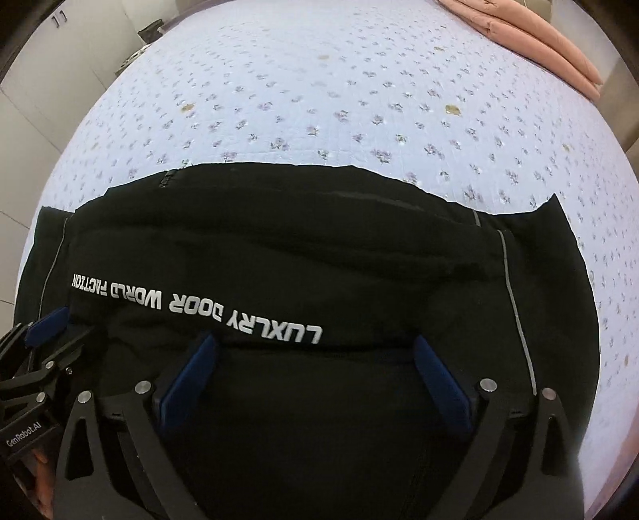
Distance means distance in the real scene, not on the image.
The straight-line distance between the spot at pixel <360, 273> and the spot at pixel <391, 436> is 9 centimeters.
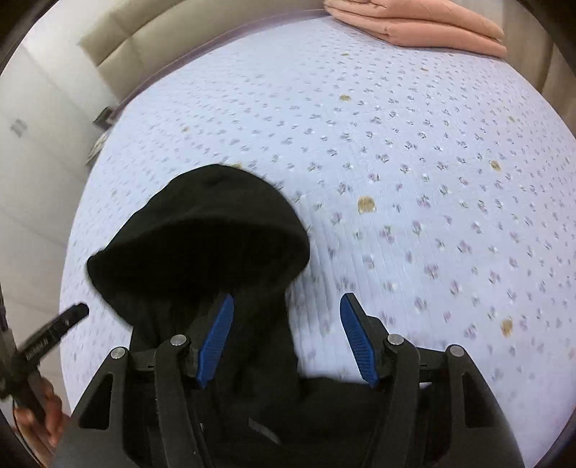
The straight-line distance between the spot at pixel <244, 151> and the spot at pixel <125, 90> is 102 centimeters.
